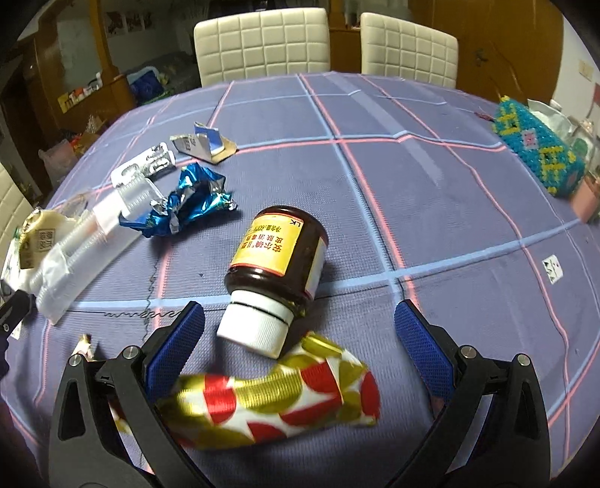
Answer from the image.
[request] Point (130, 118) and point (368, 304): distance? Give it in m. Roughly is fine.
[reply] About 0.63 metres
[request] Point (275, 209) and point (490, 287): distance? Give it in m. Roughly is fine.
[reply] About 0.16 metres
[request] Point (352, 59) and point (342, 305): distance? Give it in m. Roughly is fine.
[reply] About 0.75 metres
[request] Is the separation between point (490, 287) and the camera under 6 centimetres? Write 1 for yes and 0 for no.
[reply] 0
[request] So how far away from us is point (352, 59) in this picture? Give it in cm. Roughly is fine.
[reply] About 55 centimetres
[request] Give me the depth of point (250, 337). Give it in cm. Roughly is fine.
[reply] About 8 centimetres
